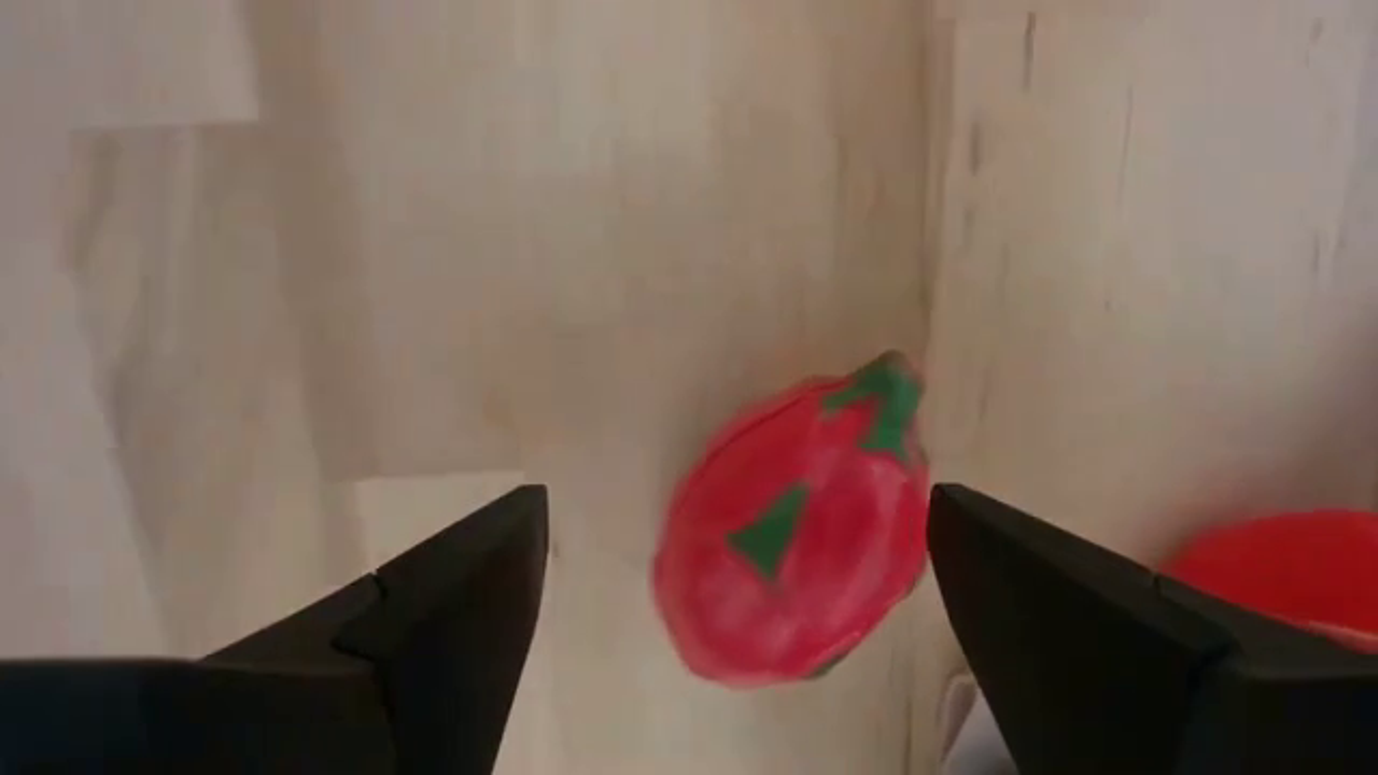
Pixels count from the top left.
the red fruit located at [791, 556] - width: 59 mm
the red fruit located at [791, 556] depth from viewpoint: 126 mm
